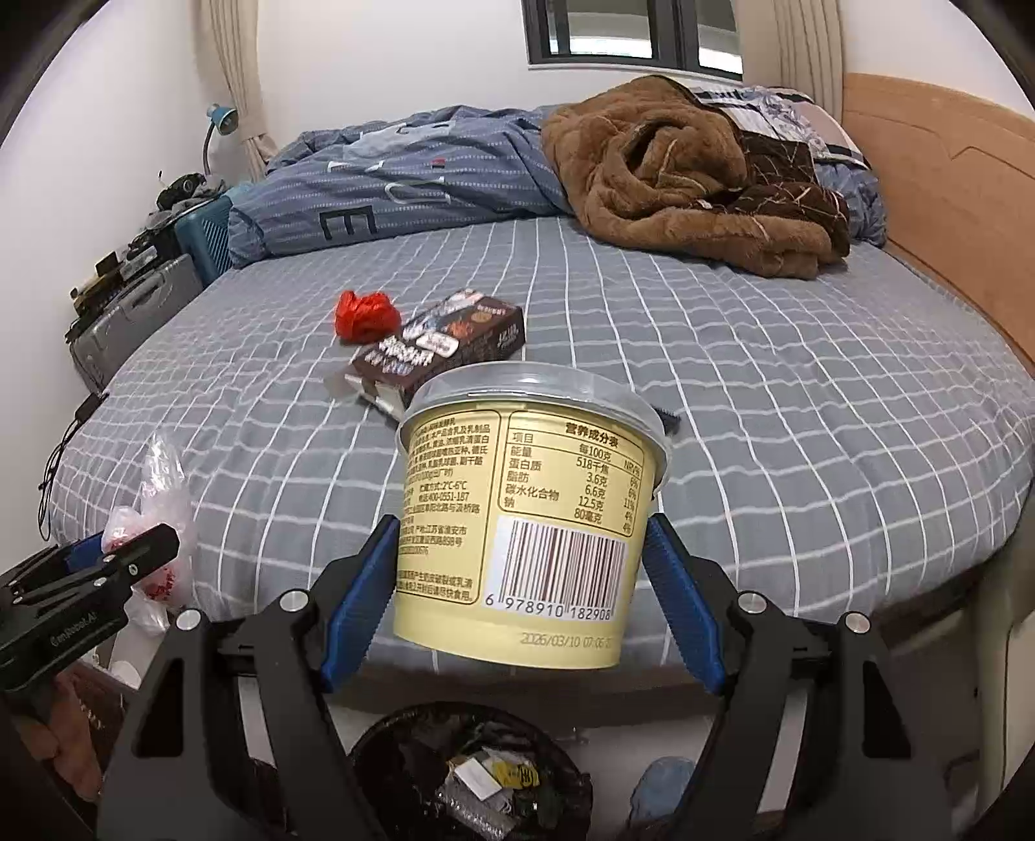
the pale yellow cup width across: 2.6 inches.
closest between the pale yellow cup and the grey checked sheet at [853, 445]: The pale yellow cup.
